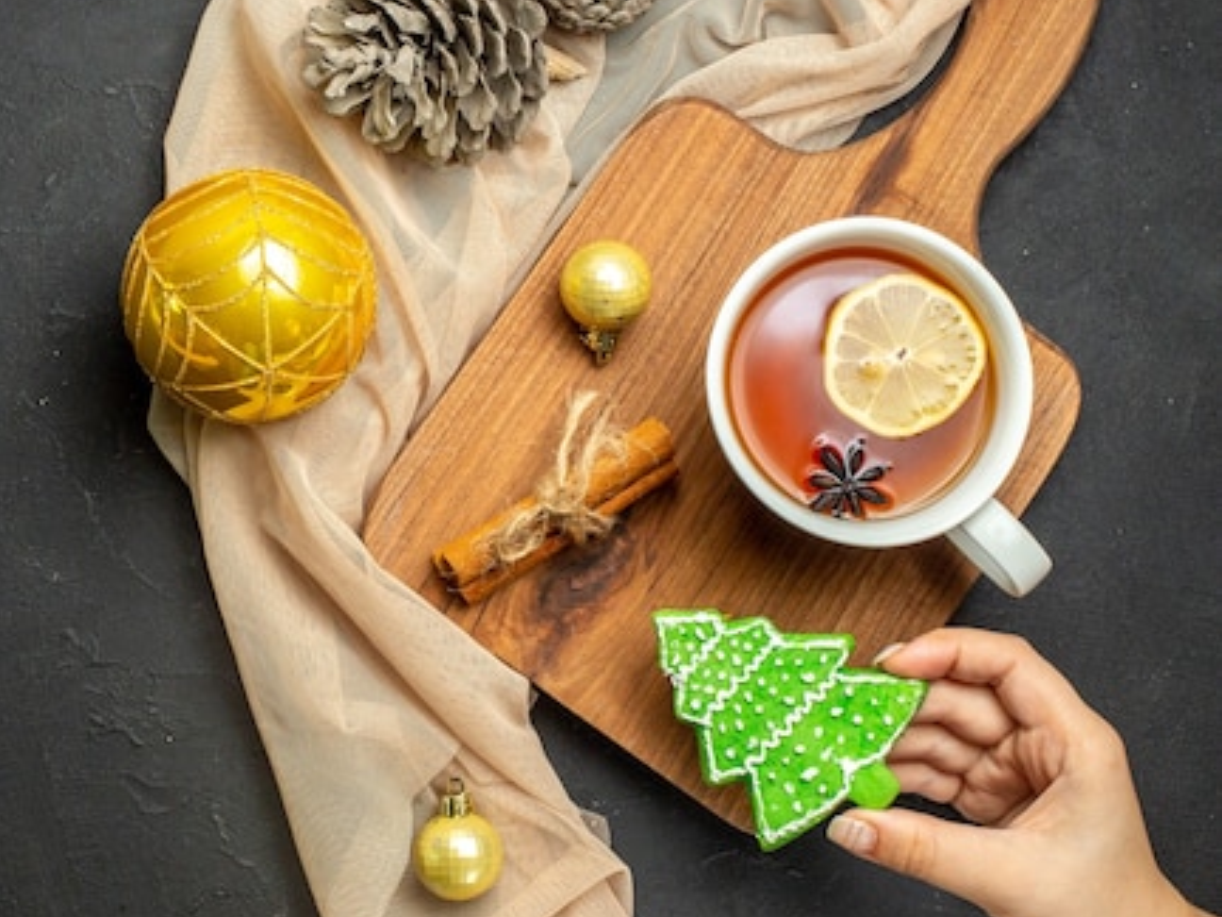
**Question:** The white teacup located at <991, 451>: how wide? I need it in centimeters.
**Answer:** About 9.3 cm.

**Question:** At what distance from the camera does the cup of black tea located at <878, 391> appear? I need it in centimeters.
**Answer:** About 84.6 cm.

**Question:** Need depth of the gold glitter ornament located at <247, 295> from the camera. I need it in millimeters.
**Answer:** About 837 mm.

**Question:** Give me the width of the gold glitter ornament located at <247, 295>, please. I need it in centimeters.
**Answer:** About 7.5 cm.

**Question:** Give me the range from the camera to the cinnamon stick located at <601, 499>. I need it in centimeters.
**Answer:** About 87.9 cm.

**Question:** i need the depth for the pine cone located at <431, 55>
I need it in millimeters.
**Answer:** About 880 mm.

